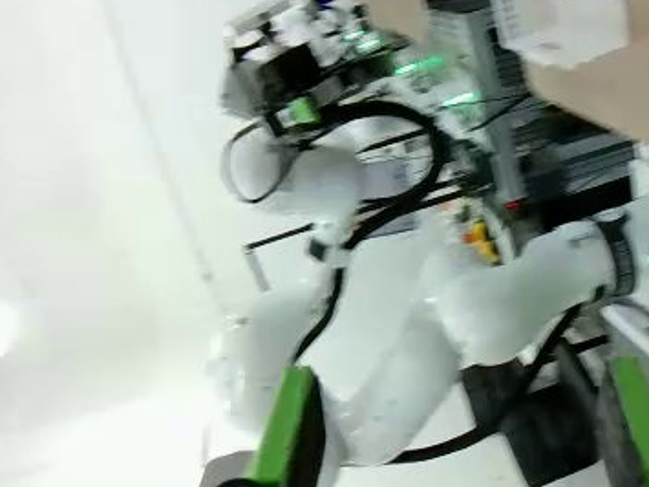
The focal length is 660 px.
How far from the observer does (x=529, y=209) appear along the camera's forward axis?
2.13 metres

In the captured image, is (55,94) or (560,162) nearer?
(560,162)

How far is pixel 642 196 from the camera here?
0.89 metres

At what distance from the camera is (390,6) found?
2.12 metres

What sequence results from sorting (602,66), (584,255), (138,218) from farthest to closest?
1. (138,218)
2. (584,255)
3. (602,66)

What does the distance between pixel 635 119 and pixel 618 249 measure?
0.749 ft

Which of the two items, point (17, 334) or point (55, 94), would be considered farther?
point (17, 334)

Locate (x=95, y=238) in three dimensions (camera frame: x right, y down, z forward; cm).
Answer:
(-166.1, -2.3, 462.6)

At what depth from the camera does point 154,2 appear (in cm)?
412.0

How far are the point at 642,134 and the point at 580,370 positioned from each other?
7.327 feet

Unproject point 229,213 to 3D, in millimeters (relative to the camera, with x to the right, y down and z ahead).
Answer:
(-677, -209, 4672)

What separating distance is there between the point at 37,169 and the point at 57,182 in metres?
0.17

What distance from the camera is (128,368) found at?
472.9 centimetres

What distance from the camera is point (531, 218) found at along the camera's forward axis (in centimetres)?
214.8

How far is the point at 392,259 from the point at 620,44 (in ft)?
13.32

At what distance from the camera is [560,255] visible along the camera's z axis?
33.52 inches

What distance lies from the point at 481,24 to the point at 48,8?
333.5 centimetres

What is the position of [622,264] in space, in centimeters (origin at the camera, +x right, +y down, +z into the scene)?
(40.1, 3.1, 83.4)

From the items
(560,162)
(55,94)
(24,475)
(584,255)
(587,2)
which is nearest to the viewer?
(587,2)

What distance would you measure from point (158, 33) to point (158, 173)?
0.95m

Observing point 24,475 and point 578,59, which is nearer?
point 578,59

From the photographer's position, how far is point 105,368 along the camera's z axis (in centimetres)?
478.6

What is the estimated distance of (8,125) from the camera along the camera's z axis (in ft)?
13.97
